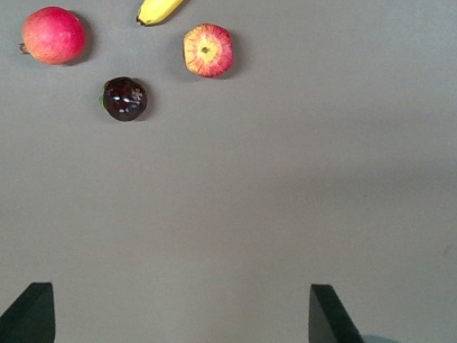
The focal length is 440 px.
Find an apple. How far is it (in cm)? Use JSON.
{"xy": [207, 52], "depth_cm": 55.2}
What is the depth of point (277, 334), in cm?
67.8
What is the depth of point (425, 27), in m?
0.591
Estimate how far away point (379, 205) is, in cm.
63.6
